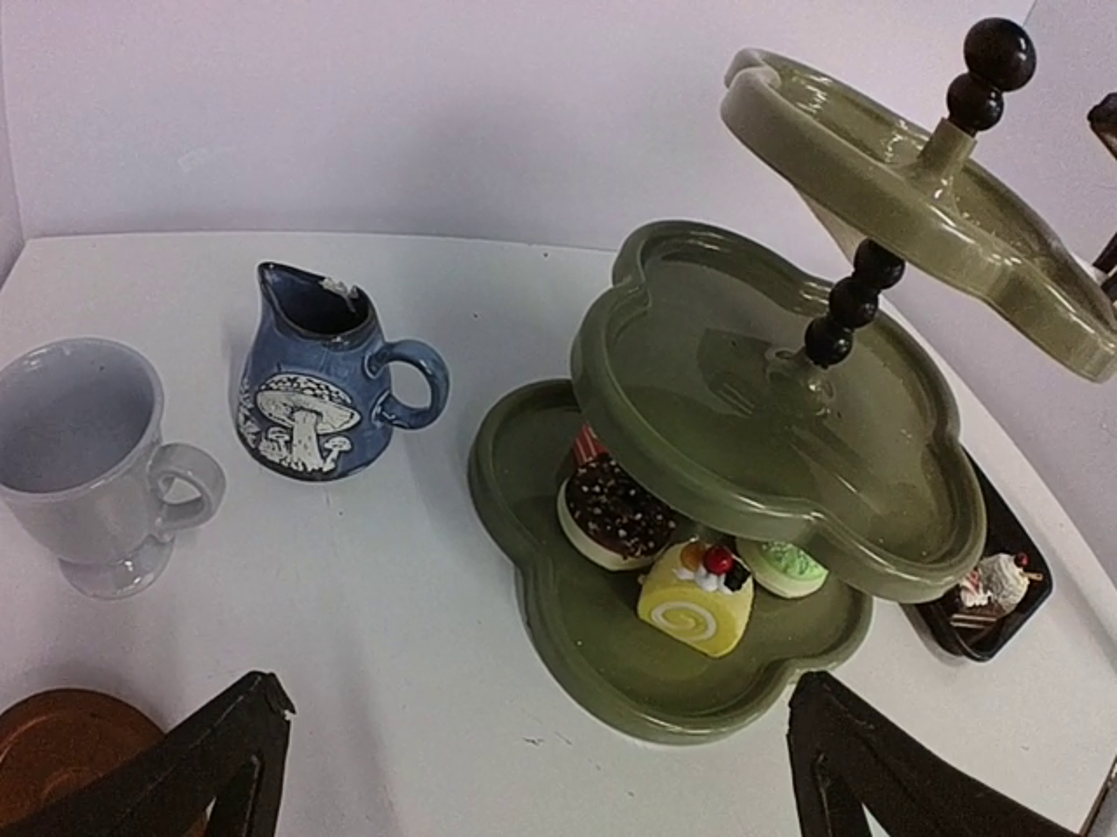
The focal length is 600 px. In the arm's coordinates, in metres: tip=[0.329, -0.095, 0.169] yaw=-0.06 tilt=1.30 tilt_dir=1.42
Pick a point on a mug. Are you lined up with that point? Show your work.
Mug: at (107, 478)
Spot straight below the gripper: (417, 827)
Offset right in the picture ≈ -0.135 m
Offset up in the picture ≈ 0.074 m
Picture right, in the arm's axes = (cos(yaw), sin(yaw)) = (cos(-0.06), sin(-0.06)) = (0.998, -0.060)
Picture up, in the arm's axes = (-sin(yaw), cos(yaw)) = (0.060, 0.998)
Move = offset right × picture right + offset up × picture up = -0.135 × (0.998, -0.060) + 0.074 × (0.060, 0.998) = (-0.130, 0.082) m
New position = tip + move = (0.329, -0.095) + (-0.130, 0.082) = (0.199, -0.013) m
Distance to move = √((-0.130)² + 0.082²) = 0.154 m
Lined up (within 0.02 m)? 0.154 ≥ 0.02, so no
